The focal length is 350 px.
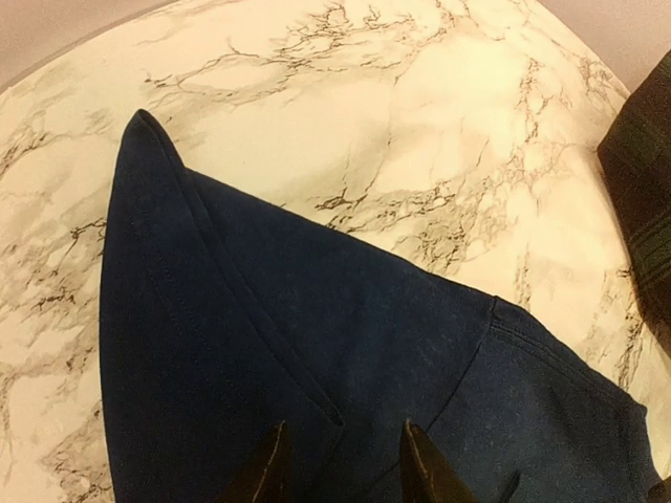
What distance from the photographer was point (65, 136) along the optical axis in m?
0.135

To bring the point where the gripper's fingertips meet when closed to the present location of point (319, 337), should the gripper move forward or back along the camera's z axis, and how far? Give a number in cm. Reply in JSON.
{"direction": "forward", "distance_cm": 3.6}

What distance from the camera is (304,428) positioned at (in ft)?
0.379

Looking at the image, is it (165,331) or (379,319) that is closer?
(165,331)

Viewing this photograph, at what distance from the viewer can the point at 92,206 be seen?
12.8cm

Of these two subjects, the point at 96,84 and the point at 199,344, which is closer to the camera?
the point at 199,344

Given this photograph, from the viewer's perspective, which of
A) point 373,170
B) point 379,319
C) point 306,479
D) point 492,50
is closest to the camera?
point 306,479

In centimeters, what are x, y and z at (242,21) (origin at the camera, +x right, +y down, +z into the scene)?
(-6.4, -15.2, 18.6)

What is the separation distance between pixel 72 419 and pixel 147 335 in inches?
1.96

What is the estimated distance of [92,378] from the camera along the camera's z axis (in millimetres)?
107

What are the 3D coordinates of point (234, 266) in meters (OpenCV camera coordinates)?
(-0.041, 0.003, 0.129)

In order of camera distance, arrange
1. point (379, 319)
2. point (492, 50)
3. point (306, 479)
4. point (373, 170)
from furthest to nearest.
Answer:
point (492, 50) > point (373, 170) > point (379, 319) > point (306, 479)

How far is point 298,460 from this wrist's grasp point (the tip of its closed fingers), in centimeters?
3.0

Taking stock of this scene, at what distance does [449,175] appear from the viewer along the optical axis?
175mm

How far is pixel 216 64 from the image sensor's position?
168mm

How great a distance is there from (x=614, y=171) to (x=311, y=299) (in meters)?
0.226

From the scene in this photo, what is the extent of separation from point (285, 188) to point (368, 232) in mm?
41

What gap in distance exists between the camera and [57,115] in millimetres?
137

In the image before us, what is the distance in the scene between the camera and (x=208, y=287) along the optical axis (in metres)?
0.123

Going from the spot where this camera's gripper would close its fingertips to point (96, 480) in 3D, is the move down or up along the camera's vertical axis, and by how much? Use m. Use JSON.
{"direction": "down", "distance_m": 0.031}

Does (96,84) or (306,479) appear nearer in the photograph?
(306,479)

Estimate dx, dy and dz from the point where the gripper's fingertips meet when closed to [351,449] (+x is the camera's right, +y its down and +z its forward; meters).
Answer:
(0.003, 0.017, 0.024)

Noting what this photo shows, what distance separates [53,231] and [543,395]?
0.766 ft

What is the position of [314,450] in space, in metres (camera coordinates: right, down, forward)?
(-0.010, 0.068, 0.114)

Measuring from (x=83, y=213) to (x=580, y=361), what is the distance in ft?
0.813

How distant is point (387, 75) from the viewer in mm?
192

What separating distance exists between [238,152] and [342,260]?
0.228 feet
